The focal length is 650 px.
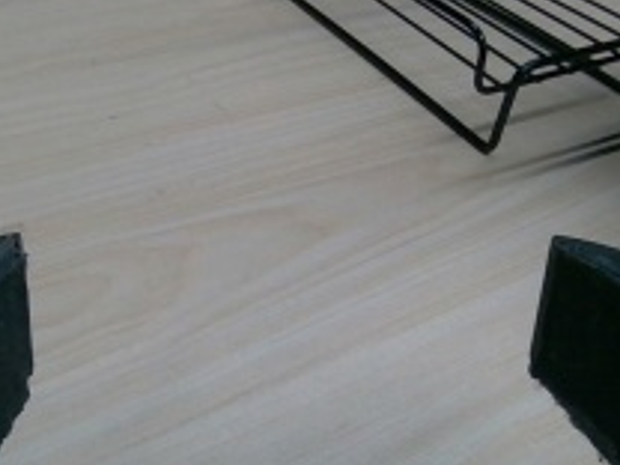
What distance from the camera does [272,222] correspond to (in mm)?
252

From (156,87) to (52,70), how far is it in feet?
0.185

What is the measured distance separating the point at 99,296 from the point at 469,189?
15.9cm

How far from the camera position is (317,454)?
0.603 ft

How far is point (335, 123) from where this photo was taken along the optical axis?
1.006ft

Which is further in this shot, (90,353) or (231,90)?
(231,90)

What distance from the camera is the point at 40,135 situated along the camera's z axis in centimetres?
27.5

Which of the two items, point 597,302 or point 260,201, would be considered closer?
point 597,302

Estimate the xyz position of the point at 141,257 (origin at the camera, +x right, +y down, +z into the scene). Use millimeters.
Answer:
(-61, 9, 229)

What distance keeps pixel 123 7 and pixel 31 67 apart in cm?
8.3

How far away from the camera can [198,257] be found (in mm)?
233

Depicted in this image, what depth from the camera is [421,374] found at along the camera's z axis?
0.209 meters

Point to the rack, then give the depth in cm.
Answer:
(490,7), 41.9 cm

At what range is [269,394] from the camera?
0.642ft

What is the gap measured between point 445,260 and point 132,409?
0.415 ft

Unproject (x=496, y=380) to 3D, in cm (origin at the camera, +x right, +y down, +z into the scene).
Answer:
(5.7, 4.6, 21.1)

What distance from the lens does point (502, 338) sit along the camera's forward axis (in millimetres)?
225
